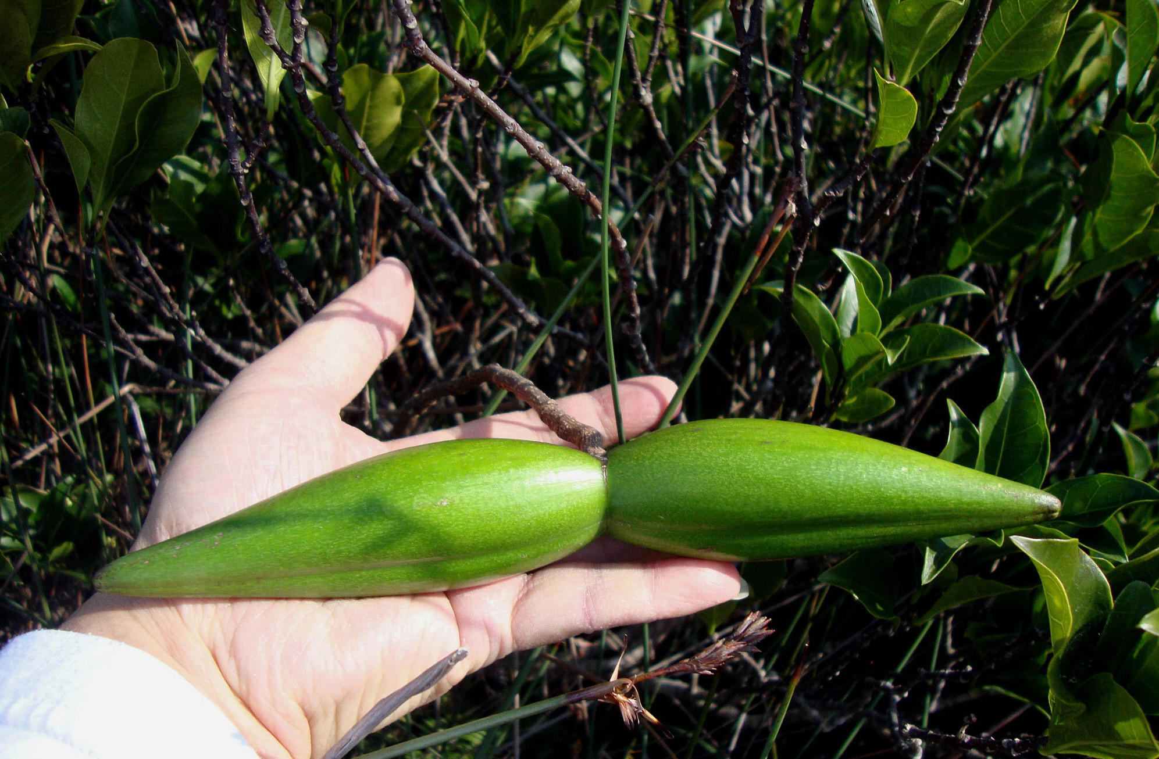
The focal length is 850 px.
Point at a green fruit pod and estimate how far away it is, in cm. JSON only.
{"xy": [385, 526], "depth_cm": 20.8}
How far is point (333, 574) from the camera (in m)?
0.215
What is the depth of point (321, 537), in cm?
20.9
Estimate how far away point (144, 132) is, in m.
0.225
